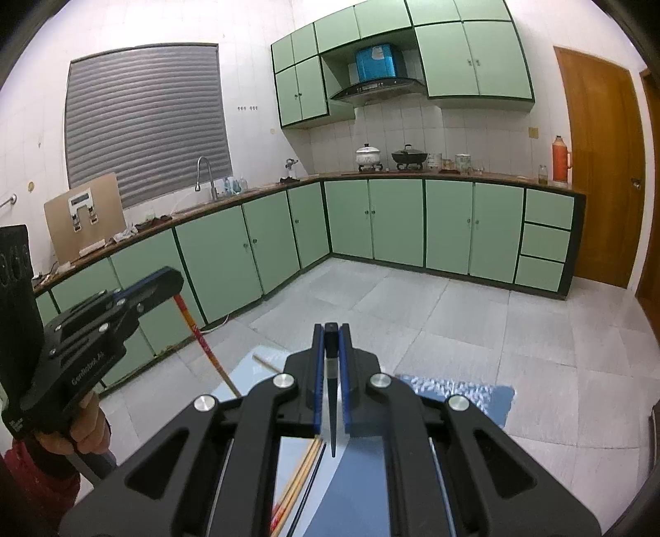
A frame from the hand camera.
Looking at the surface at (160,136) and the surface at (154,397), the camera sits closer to the surface at (154,397).
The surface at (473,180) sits 5 ft from the camera.
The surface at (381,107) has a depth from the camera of 7 ft.
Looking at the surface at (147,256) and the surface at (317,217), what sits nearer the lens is the surface at (147,256).
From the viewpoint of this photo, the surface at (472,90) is 4 ft away.
